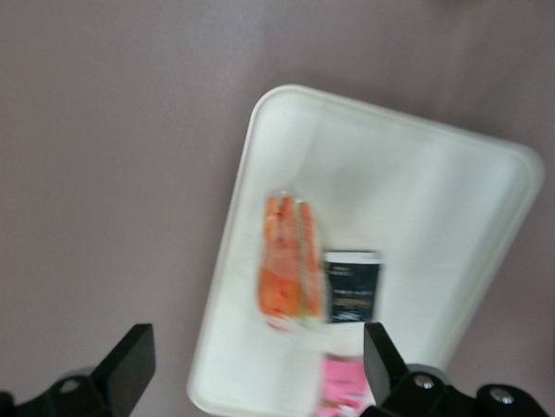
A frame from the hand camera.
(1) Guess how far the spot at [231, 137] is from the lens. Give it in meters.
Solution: In this image, the depth of the spot at [231, 137] is roughly 0.317 m.
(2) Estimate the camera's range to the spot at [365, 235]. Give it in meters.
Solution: The distance between the lens and the spot at [365, 235] is 0.349 m.
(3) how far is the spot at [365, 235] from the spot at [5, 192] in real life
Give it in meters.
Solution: The real-world distance between the spot at [5, 192] and the spot at [365, 235] is approximately 0.342 m.
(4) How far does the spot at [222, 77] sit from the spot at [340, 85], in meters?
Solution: A string stretched from the spot at [340, 85] to the spot at [222, 77] would measure 0.099 m.
